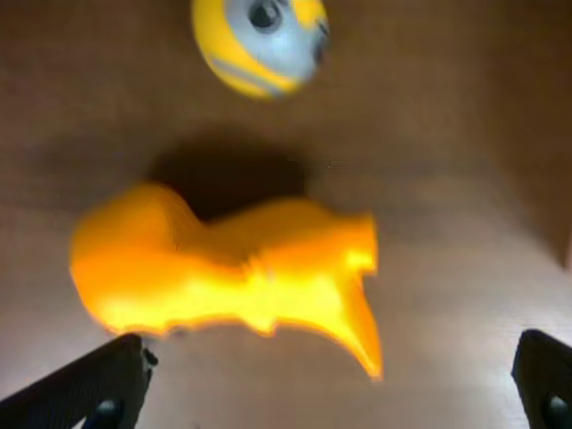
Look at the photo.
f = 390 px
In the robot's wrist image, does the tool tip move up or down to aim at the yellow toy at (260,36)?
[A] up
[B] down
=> [A]
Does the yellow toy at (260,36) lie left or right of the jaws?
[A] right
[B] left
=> [B]
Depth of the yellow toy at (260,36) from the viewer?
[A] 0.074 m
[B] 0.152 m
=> [B]
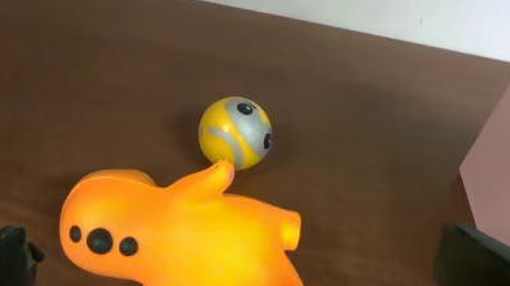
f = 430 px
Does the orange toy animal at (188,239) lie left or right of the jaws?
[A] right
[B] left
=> [B]
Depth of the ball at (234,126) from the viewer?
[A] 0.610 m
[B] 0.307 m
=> [B]
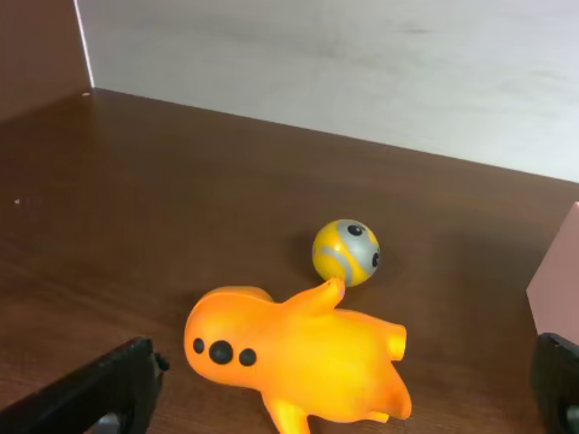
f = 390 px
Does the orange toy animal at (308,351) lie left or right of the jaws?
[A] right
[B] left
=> [B]
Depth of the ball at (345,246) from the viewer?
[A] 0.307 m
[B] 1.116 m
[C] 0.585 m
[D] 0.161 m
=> [A]
